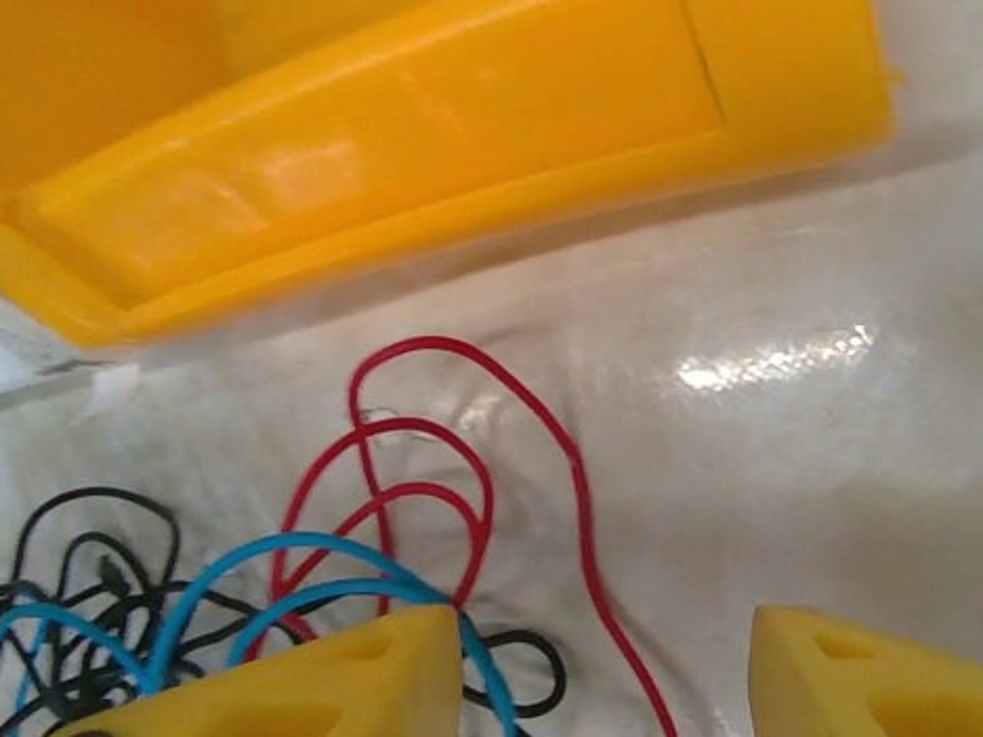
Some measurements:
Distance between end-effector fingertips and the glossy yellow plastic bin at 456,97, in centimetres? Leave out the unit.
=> 6.2
